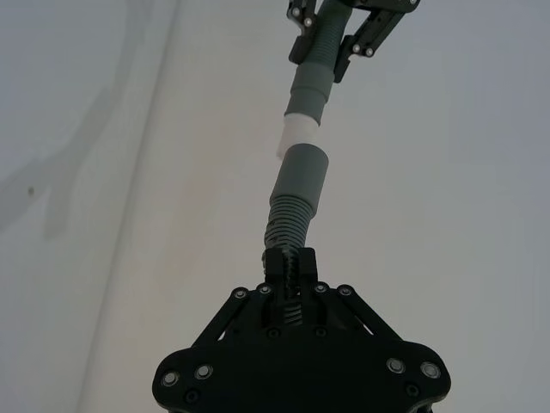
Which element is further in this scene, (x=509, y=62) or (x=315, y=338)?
(x=509, y=62)

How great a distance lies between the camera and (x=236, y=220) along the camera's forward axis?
44.0 cm

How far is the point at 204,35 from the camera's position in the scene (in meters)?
0.428

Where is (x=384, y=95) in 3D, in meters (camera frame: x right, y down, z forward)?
(0.153, -0.158, 0.478)

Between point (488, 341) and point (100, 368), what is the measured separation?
496 mm

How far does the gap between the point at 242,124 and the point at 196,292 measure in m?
0.231

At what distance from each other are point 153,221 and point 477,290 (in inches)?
17.39

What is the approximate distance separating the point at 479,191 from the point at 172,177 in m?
0.416

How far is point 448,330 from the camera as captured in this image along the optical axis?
1.505 feet

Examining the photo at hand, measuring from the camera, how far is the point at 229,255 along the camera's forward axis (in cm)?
43.6

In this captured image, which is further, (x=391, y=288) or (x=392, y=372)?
(x=391, y=288)

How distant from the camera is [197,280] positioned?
43.1 cm

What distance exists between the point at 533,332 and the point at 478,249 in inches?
5.25

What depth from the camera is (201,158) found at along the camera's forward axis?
0.447m

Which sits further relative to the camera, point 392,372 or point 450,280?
point 450,280

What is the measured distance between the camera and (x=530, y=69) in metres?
0.480

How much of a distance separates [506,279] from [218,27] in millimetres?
519

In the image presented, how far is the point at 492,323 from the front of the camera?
45.8 cm

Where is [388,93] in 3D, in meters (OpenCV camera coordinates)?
(0.158, -0.161, 0.478)

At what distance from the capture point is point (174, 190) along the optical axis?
42.8 cm

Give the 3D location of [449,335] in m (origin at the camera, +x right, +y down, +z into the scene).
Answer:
(0.237, 0.176, 0.458)
